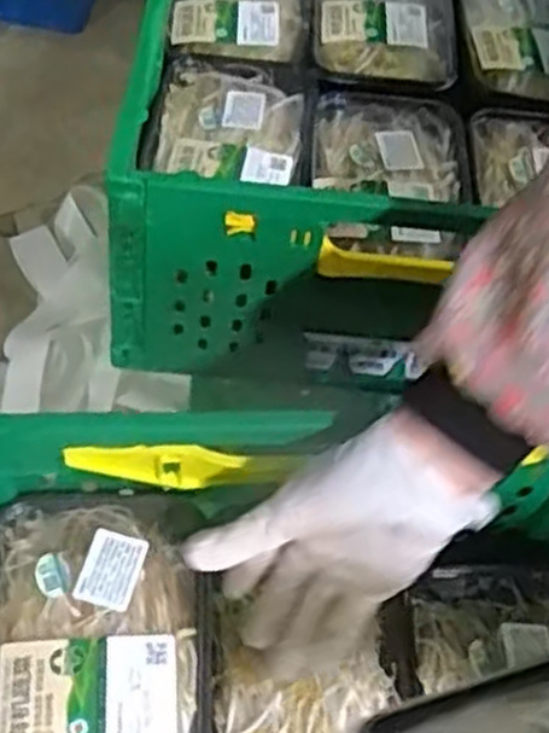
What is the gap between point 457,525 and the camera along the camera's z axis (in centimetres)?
44.7

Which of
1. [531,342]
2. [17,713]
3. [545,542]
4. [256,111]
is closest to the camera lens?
[531,342]

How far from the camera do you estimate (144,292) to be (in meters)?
0.653

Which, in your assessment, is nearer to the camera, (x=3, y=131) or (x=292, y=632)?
(x=292, y=632)

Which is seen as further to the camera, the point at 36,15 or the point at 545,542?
the point at 36,15

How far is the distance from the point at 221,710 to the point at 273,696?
3.1 cm

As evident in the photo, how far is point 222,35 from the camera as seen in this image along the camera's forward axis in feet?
2.489

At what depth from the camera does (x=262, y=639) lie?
52.8 centimetres

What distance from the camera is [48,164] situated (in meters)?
1.587

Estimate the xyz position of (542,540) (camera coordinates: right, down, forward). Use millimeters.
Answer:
(174, 112, 629)

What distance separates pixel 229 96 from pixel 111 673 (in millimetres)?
437

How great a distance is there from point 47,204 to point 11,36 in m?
0.405

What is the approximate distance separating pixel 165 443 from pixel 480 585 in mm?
257

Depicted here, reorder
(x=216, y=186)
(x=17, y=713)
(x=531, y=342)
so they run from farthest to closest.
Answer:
(x=216, y=186)
(x=17, y=713)
(x=531, y=342)

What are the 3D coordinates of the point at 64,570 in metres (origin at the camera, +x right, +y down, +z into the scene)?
(-0.113, 0.109, 0.510)

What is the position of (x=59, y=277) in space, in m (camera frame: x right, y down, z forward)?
(-0.336, -0.140, 1.458)

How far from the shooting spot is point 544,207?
42.2 centimetres

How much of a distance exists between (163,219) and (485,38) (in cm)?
36.7

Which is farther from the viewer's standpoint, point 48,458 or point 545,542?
point 545,542

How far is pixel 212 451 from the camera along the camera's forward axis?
50.9 centimetres

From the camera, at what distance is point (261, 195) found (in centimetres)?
57.0

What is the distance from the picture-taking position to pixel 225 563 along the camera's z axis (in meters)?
0.464

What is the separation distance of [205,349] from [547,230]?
34.4 cm
